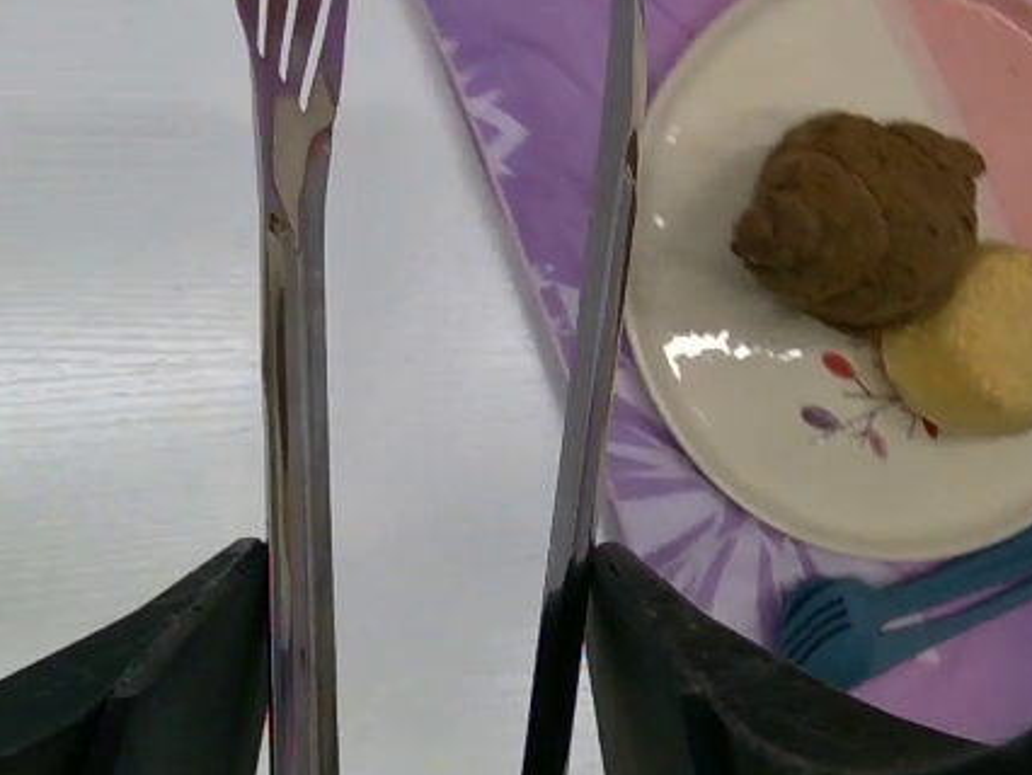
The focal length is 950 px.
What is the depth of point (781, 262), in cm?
27.3
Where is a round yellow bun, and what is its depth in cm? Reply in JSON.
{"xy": [992, 362], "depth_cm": 29.7}
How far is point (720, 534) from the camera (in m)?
0.327
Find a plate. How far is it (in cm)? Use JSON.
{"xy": [783, 408], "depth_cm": 32.6}
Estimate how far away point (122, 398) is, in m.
0.303
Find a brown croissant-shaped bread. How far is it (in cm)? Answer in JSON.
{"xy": [858, 226], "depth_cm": 26.8}
